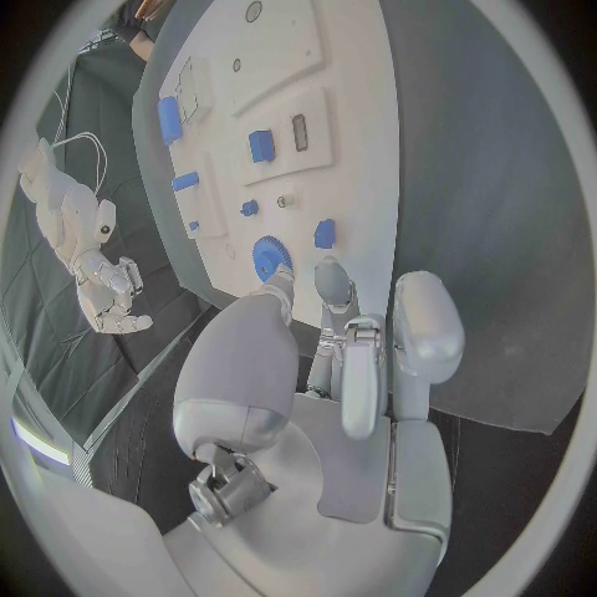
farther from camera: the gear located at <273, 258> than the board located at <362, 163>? yes
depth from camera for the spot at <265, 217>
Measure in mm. 195
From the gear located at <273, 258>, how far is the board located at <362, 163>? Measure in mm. 130
